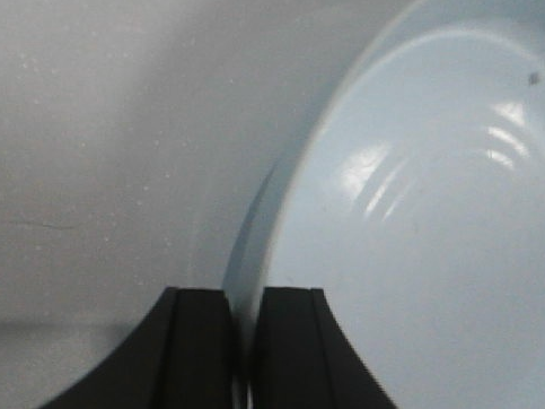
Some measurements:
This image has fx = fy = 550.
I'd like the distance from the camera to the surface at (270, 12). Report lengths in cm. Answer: I'd say 14 cm.
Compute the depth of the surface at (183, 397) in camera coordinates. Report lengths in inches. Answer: The surface at (183, 397) sits about 3 in away.
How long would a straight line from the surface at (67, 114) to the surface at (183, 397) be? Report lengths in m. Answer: The distance is about 0.07 m.
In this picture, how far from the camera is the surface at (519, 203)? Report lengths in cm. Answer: About 19 cm.
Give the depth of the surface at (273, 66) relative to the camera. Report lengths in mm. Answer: The depth is 143 mm.
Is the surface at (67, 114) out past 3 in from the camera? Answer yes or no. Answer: Yes
